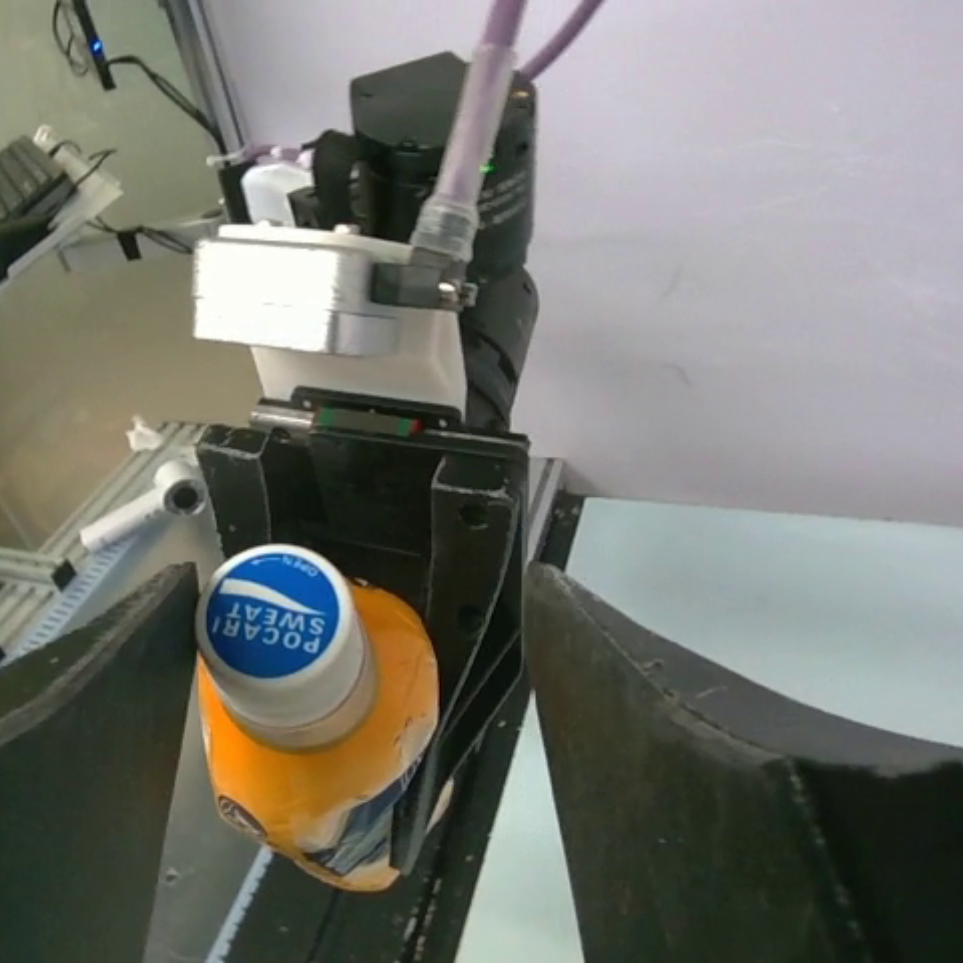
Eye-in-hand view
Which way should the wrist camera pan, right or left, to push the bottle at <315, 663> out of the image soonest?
right

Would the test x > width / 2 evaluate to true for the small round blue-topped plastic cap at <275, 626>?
no

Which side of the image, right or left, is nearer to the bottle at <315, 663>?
left

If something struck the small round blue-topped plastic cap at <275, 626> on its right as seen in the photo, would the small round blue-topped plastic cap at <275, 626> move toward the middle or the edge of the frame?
the edge

